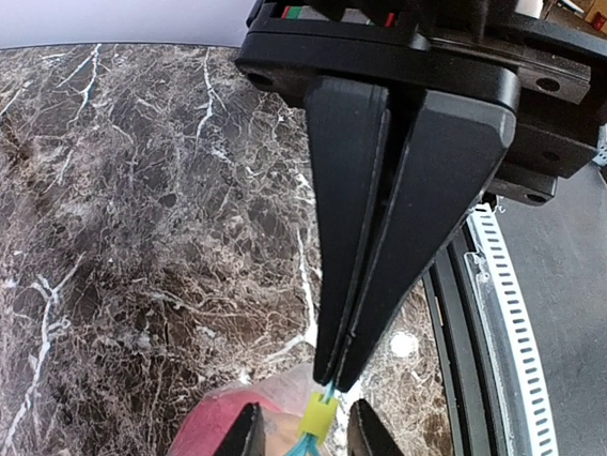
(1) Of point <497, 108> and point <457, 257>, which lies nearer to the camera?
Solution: Point <497, 108>
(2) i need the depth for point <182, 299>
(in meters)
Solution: 0.278 m
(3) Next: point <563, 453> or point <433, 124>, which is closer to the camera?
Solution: Point <433, 124>
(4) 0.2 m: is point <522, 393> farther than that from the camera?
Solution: Yep
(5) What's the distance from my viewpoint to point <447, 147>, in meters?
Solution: 0.068 m
